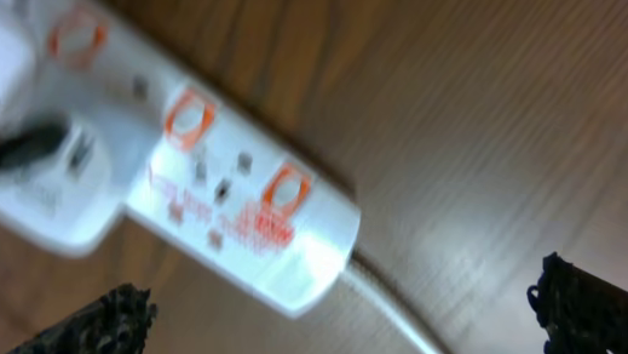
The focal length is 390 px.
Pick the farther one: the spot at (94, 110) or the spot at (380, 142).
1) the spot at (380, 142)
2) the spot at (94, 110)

1

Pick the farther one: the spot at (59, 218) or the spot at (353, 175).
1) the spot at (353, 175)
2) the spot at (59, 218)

1

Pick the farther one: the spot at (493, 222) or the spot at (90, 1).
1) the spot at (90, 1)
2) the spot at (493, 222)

2

